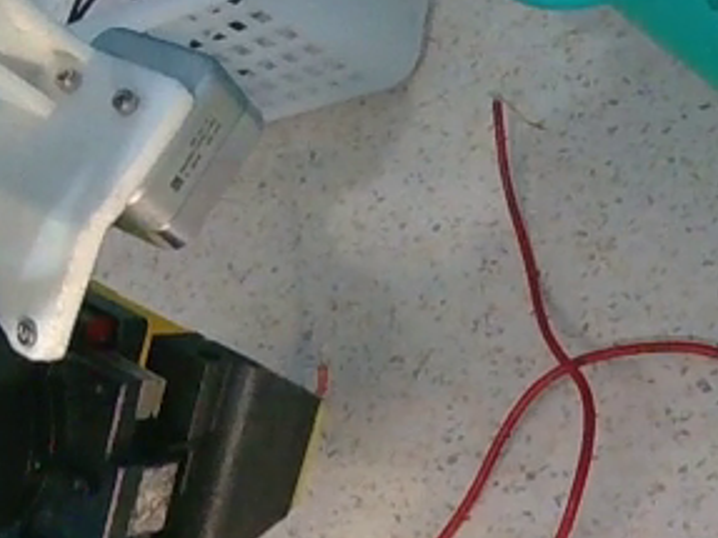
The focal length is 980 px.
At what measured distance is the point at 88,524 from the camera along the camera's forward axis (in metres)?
0.22

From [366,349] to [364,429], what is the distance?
0.101 feet

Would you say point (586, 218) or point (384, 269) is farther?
point (384, 269)

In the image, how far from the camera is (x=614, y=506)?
0.27 metres

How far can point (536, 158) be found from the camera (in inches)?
13.61

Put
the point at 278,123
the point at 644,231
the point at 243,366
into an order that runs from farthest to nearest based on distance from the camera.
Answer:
the point at 278,123, the point at 644,231, the point at 243,366

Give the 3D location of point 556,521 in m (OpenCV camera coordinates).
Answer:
(0.058, 0.074, 0.279)

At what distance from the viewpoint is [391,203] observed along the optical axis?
37.7 cm

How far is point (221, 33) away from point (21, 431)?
175mm

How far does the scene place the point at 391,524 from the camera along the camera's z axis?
31.2cm

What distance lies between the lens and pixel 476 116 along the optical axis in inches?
14.65

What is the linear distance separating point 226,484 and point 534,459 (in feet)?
0.33

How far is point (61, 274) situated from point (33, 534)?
0.07 meters

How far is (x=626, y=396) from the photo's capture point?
11.20 inches

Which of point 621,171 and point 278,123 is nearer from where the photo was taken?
point 621,171

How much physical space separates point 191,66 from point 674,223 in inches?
6.21

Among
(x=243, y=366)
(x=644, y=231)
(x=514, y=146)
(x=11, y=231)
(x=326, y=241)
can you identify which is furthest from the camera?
(x=326, y=241)

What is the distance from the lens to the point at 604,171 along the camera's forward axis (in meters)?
0.33

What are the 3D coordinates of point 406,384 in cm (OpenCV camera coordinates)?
(1.7, 4.0, 33.4)

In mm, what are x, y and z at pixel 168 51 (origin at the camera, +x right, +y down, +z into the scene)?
(-42, -48, 230)

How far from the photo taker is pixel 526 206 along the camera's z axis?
0.34m

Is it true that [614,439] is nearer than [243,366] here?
No

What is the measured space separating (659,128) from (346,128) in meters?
0.14
